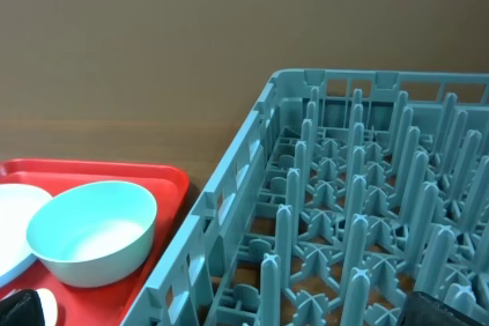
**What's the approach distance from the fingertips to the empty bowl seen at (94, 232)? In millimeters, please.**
roughly 258 mm

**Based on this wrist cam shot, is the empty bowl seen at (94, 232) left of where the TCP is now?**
yep

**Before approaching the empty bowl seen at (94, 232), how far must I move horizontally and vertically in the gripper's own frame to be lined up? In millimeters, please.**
left by 137 mm; down by 151 mm

